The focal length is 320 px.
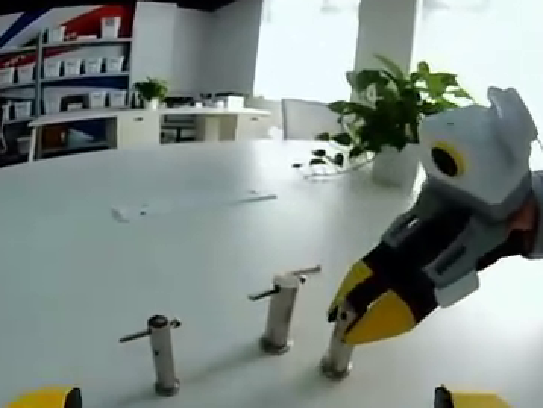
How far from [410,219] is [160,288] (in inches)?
9.49

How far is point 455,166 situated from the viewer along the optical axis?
0.580ft

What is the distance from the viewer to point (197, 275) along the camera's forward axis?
333mm

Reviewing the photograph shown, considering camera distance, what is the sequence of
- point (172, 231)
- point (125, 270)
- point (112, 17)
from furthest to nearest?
point (112, 17), point (172, 231), point (125, 270)

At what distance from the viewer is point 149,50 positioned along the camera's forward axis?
4.71m

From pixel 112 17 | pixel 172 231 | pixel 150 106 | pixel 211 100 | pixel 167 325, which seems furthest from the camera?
pixel 112 17

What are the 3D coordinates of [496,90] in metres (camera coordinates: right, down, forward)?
(0.145, -0.079, 0.161)

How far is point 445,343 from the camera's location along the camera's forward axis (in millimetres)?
264

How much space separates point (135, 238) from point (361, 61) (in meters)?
2.95

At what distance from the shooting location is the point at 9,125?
3550mm

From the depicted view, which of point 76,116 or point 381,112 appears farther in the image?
point 76,116

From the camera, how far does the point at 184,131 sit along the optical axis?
4188mm

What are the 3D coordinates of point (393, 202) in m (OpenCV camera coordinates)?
(0.280, -0.010, 0.701)

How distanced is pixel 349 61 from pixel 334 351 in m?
3.44

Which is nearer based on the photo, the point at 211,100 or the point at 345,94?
the point at 345,94

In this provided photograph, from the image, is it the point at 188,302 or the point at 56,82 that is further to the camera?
the point at 56,82

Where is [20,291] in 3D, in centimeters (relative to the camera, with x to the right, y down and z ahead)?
(-26.2, 8.2, 25.0)

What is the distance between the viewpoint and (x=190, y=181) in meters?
0.66

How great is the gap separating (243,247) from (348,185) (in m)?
0.45

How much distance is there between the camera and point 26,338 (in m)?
0.20

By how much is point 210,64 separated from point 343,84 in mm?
3053

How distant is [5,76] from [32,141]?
249.5cm

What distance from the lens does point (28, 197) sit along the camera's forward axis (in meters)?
0.50
